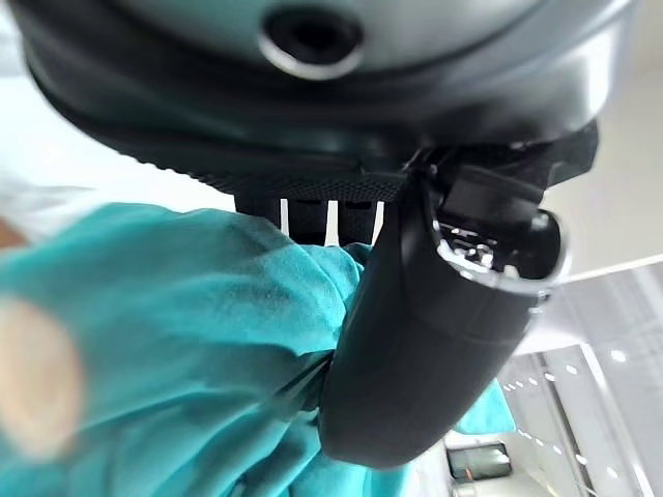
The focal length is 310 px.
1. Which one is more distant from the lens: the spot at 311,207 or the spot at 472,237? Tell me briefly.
The spot at 311,207.
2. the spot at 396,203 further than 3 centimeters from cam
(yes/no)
yes
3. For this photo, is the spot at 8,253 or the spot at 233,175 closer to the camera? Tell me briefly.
The spot at 233,175 is closer.
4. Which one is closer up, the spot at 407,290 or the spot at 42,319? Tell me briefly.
Should be the spot at 407,290.
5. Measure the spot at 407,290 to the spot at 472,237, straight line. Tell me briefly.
Best guess: 1.7 centimeters.
